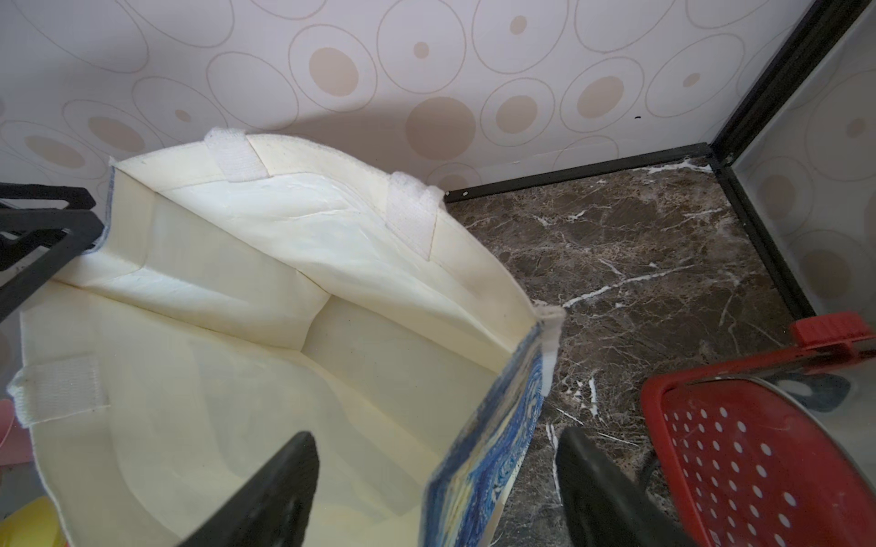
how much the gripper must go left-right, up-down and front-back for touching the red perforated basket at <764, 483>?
20.9 cm right, 11.2 cm down, 5.7 cm forward
